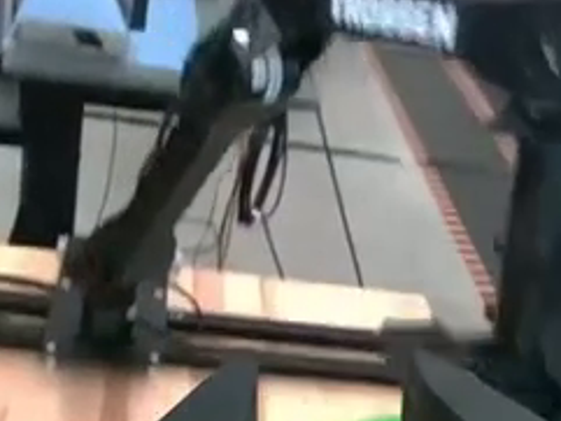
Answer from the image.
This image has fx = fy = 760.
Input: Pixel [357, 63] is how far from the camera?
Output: 425.8cm
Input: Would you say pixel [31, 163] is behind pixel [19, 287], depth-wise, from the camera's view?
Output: Yes
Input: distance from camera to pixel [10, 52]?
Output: 106.3cm
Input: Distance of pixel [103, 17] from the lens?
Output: 123.4cm
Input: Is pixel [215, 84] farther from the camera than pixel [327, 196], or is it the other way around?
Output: Pixel [327, 196]
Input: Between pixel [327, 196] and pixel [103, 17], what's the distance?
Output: 174.9cm
